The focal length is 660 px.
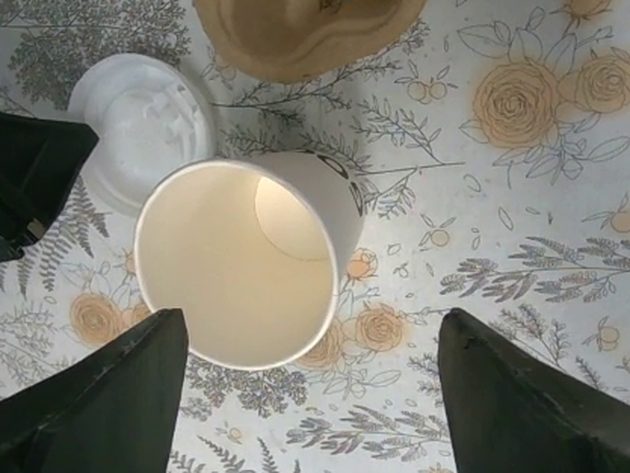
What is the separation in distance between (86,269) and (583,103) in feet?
1.006

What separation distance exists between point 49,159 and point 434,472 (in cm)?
28.3

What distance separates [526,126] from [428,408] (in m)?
0.168

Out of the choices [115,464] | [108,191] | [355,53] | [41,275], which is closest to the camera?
[115,464]

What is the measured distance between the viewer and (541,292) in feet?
1.114

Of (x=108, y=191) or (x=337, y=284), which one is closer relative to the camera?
(x=337, y=284)

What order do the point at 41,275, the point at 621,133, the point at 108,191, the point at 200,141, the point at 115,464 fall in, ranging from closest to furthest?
the point at 115,464 → the point at 621,133 → the point at 200,141 → the point at 108,191 → the point at 41,275

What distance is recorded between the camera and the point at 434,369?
0.369 m

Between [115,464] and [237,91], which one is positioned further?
[237,91]

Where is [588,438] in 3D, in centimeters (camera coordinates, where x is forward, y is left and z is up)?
(7.5, -3.2, -2.3)

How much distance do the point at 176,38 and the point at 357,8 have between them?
0.114 meters

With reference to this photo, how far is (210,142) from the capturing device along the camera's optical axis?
36.5 centimetres

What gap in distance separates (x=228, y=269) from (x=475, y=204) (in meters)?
0.130

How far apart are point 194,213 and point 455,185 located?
0.440 ft

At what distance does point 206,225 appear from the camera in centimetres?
30.9

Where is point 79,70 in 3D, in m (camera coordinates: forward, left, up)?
(0.380, 0.137, 0.097)

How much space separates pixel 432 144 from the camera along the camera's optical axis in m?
0.334

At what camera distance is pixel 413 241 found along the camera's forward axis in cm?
35.1

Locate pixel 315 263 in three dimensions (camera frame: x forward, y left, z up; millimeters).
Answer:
(363, 0, -15)

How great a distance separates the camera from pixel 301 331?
0.275m

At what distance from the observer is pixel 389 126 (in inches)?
13.30

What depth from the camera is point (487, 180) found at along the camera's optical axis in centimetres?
33.2

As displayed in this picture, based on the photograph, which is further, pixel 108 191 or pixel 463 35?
pixel 108 191
